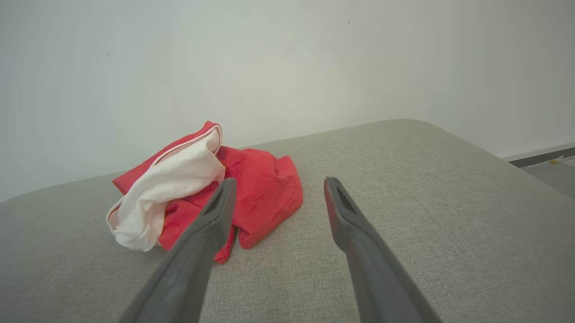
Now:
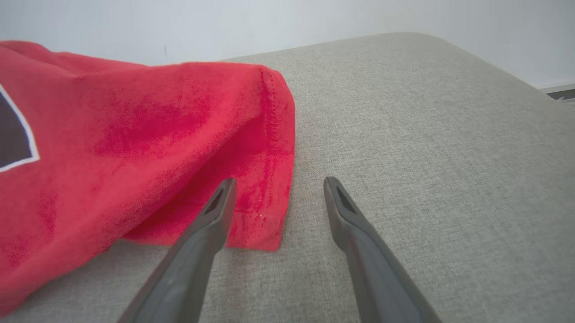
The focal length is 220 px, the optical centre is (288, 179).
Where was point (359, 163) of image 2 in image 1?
[368, 215]
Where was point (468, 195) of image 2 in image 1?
[439, 233]
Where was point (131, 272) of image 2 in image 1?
[231, 280]
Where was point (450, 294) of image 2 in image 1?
[427, 290]
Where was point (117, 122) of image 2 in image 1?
hidden
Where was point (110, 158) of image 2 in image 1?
hidden
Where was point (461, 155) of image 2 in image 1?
[435, 208]
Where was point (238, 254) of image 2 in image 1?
[297, 268]
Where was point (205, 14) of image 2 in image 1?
[251, 111]
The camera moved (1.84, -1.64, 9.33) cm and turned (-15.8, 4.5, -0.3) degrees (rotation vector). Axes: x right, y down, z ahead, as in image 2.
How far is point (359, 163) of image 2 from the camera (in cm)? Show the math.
In image 1: (368, 215)
Lens distortion: small
With the camera's turn undone = (368, 215) rotated by (15.8, -4.5, 0.3) degrees = (348, 154)
Shift in x = 348 - 359 = -11 px
Pixels from centre = 348 - 288 = 60 px
Depth = (focal length * move right - pixels from centre * move ahead) / shift = (220 * 1.84 - 60 * 9.33) / (-11) = (404.8 - 559.8) / (-11) = -155 / (-11) = 14.1 cm
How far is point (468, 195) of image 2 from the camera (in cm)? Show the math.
In image 1: (439, 233)
Lens distortion: small
With the camera's turn undone = (439, 233) rotated by (15.8, -4.5, 0.3) degrees = (411, 171)
Shift in x = 411 - 468 = -57 px
Pixels from centre = 411 - 288 = 123 px
Depth = (focal length * move right - pixels from centre * move ahead) / shift = (220 * 1.84 - 123 * 9.33) / (-57) = (404.8 - 1147.59) / (-57) = -742.79 / (-57) = 13.0 cm
